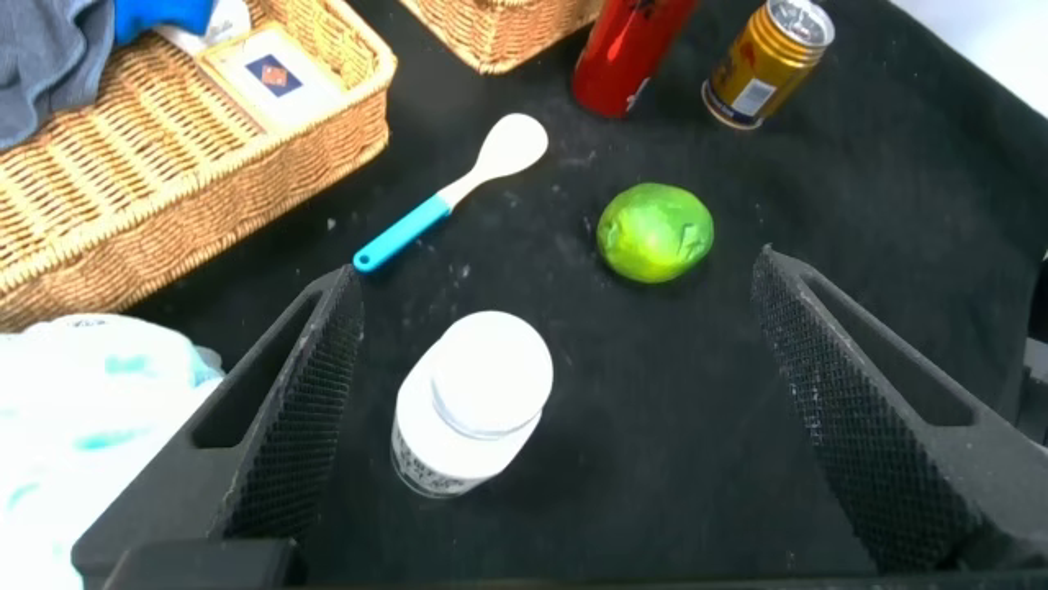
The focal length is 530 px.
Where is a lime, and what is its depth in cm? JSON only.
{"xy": [657, 222], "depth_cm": 33.2}
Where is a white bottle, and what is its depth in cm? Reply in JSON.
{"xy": [478, 384], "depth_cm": 16.6}
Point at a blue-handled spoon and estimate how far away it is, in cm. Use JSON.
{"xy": [514, 146], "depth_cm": 39.4}
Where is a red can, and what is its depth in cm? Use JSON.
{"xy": [639, 25], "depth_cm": 36.5}
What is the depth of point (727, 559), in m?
0.308
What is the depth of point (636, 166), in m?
0.423
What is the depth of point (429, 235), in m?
0.352
